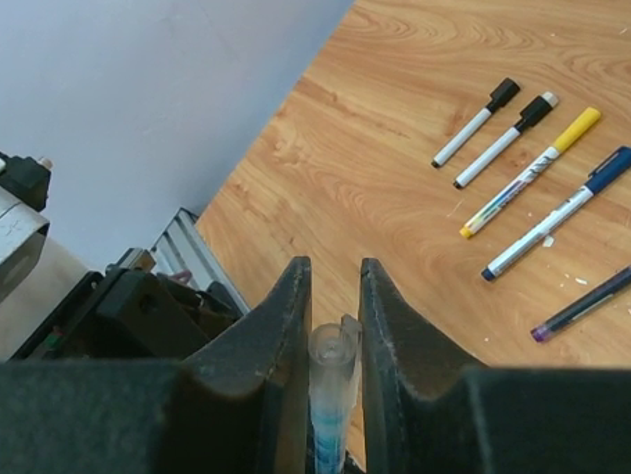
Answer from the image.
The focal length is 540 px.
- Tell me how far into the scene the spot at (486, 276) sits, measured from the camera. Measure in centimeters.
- approximately 40.7 centimeters
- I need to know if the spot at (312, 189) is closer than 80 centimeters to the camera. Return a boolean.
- true
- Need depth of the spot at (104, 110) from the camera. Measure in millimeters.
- approximately 724 millimeters
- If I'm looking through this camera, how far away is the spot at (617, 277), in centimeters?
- approximately 33.8 centimeters
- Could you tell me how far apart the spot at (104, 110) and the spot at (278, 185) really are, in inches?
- approximately 10.3 inches
